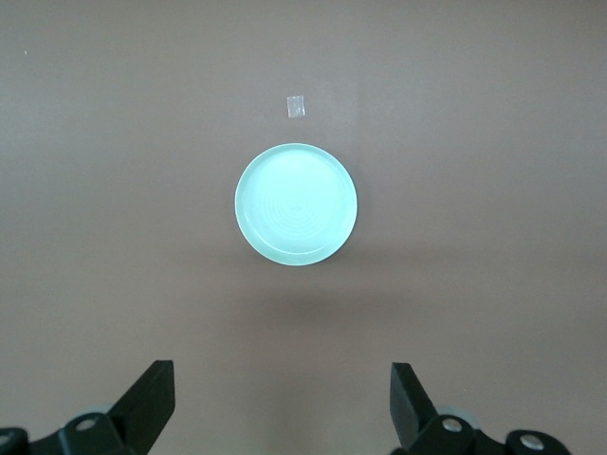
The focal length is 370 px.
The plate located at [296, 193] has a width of 0.185 m.
